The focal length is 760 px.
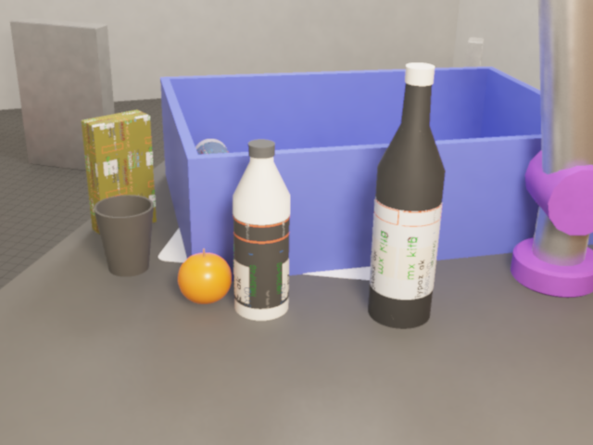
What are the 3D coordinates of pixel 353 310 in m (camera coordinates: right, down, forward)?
(0.069, 0.107, 0.927)

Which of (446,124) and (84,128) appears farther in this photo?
(446,124)

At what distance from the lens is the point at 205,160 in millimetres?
912

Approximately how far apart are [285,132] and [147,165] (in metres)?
0.31

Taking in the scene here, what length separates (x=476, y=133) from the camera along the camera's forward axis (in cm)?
142.7

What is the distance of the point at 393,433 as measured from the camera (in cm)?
72.3

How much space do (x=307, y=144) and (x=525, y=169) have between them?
0.45m

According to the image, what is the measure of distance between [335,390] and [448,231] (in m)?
0.34

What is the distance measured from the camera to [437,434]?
72.2 cm

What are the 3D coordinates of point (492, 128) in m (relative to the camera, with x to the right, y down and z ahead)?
(0.358, -0.172, 1.381)

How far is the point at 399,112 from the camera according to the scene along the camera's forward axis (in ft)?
4.50

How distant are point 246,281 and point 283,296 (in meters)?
0.05

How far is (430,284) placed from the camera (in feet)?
2.89

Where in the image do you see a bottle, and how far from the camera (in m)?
[407,212], 0.829 m

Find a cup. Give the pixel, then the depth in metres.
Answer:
(125, 233), 0.959 metres

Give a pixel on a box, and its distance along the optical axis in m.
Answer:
(119, 158), 1.070 m

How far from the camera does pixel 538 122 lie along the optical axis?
1.23 m

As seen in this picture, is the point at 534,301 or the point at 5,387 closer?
the point at 5,387

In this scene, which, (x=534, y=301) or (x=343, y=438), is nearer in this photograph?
(x=343, y=438)

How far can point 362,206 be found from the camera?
989 millimetres
